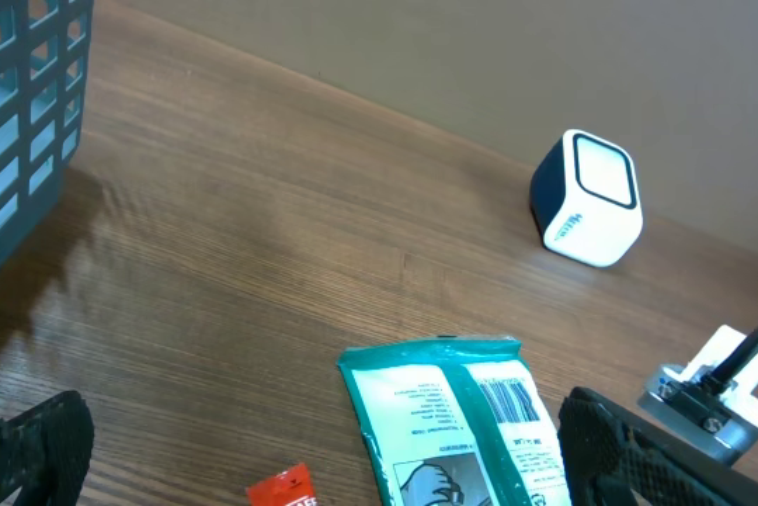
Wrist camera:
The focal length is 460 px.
Q: How do I reposition the tool tip sideways and up or down so it's aimed at the large green package seen at <459, 435> (mm)? Number only. Count right and down as positive.
A: 79, 144
Q: How far is it, along the gripper's heading, from the fingertips to the large green package seen at <459, 435> (mm)? Number only.
A: 125
